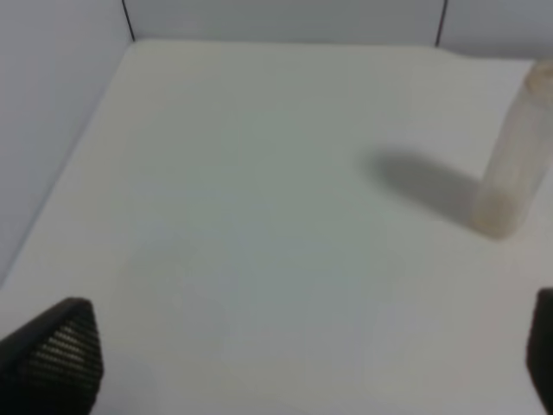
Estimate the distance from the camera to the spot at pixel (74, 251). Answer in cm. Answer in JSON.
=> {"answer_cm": 42.2}
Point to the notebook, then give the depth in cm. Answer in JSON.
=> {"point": null, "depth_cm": null}
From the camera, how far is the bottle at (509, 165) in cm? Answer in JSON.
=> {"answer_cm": 38.1}
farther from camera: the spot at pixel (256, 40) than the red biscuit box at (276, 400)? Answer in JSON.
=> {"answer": null}
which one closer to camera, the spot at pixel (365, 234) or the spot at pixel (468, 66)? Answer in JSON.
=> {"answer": "spot at pixel (365, 234)"}
